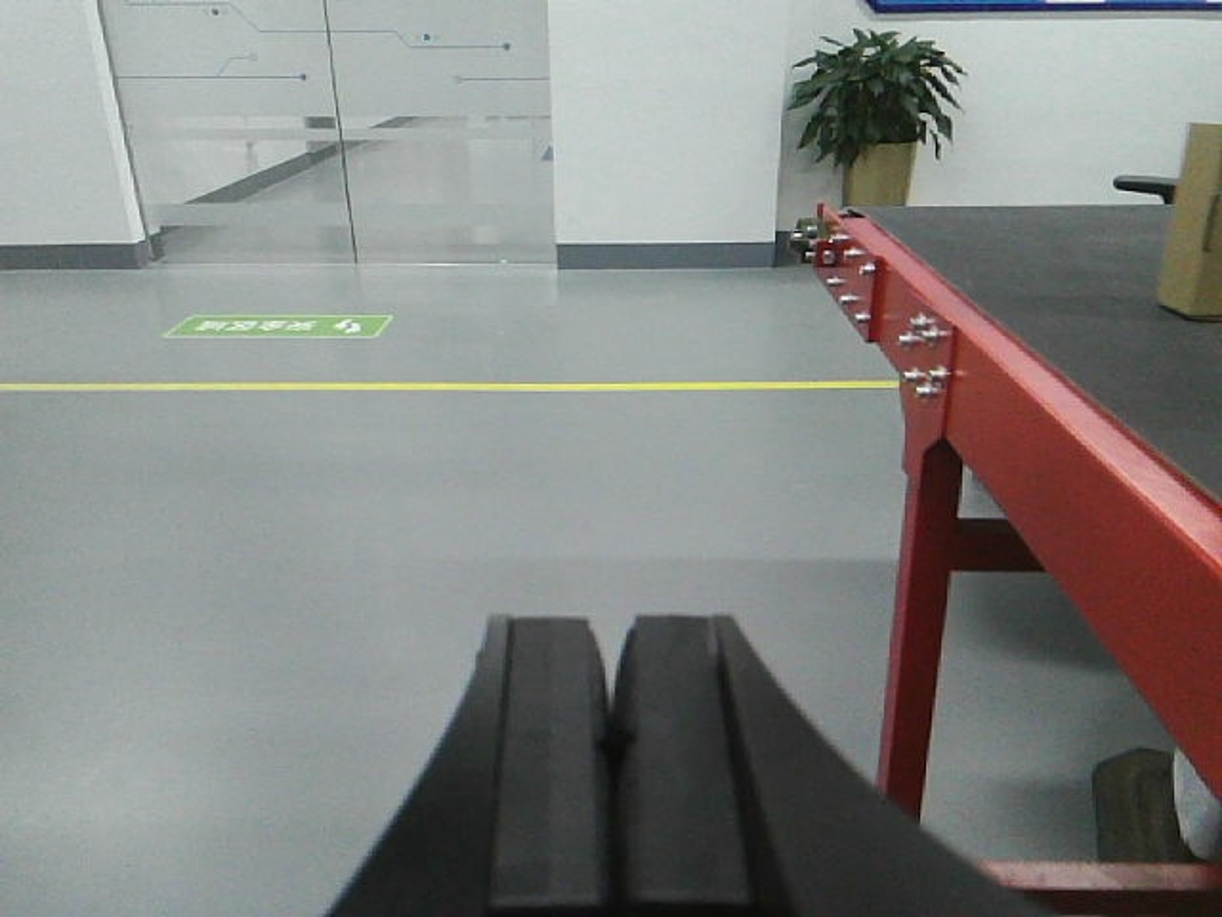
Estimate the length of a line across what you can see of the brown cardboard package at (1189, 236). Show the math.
Physical size ≈ 16.7 cm
Edge pixels: (1189, 128), (1189, 318)
Size in the image = 318 − 128 = 190 px
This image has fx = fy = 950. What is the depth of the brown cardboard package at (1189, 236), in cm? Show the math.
Depth = focal length × physical size ÷ size in the image = 950 × 16.7 ÷ 190 = 83.5 cm
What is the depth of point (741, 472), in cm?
224.9
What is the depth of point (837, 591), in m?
1.785
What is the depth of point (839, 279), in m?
1.145
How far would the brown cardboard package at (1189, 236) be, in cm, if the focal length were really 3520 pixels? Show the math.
Depth = focal length × physical size ÷ size in the image = 3520 × 16.7 ÷ 190 = 309.4 cm
